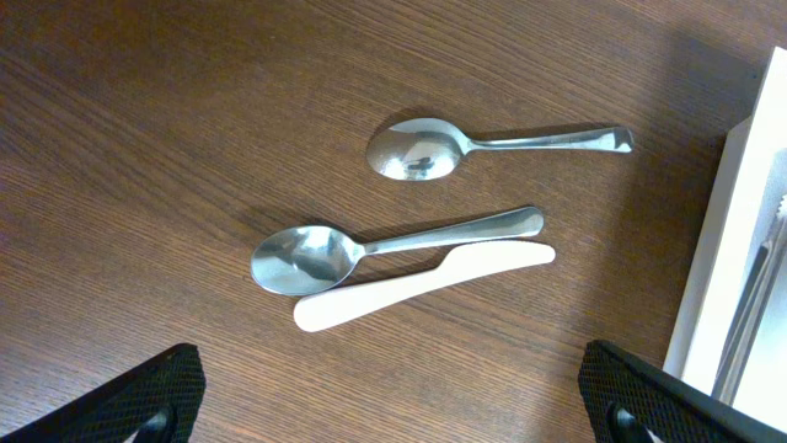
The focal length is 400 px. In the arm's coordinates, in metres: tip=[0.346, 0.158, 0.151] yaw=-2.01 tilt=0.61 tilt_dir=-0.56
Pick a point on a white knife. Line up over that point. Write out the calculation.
White knife: at (328, 308)
Going straight down, the gripper lands at: (372, 313)
Error right in the image ≈ -0.028 m
Error up in the image ≈ 0.003 m
Image right, in the arm's axes = (cos(yaw), sin(yaw)) = (cos(-2.01), sin(-2.01)) = (-0.425, -0.905)
Image up, in the arm's axes = (-sin(yaw), cos(yaw)) = (0.905, -0.425)
Move = error right × image right + error up × image up = -0.028 × (-0.425, -0.905) + 0.003 × (0.905, -0.425) = (0.015, 0.024) m
New position = tip + move = (0.346, 0.158) + (0.015, 0.024) = (0.361, 0.182) m
Distance to move = √(0.015² + 0.024²) = 0.028 m
Already lined up (within 0.02 m)? 0.028 ≥ 0.02, so no
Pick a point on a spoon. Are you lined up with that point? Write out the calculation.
Spoon: at (416, 151)
Going straight down, the gripper lands at: (372, 313)
Error right in the image ≈ 0.027 m
Error up in the image ≈ 0.105 m
Image right, in the arm's axes = (cos(yaw), sin(yaw)) = (cos(-2.01), sin(-2.01)) = (-0.425, -0.905)
Image up, in the arm's axes = (-sin(yaw), cos(yaw)) = (0.905, -0.425)
Move = error right × image right + error up × image up = 0.027 × (-0.425, -0.905) + 0.105 × (0.905, -0.425) = (0.084, -0.069) m
New position = tip + move = (0.346, 0.158) + (0.084, -0.069) = (0.430, 0.089) m
Distance to move = √(0.084² + (-0.069)²) = 0.109 m
Lined up (within 0.02 m)? 0.109 ≥ 0.02, so no
